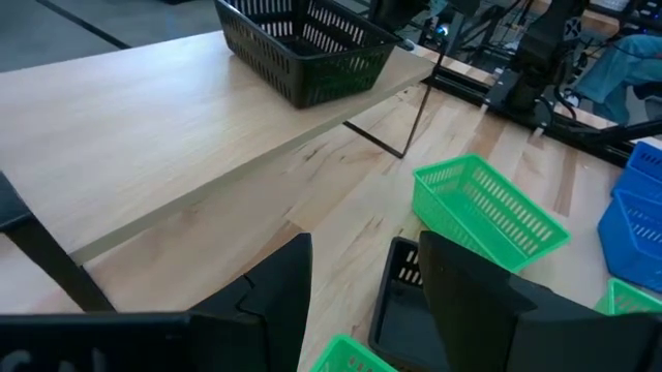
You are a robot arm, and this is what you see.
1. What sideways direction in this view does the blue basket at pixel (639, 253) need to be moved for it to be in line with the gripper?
Left.
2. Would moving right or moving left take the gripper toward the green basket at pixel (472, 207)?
Right.
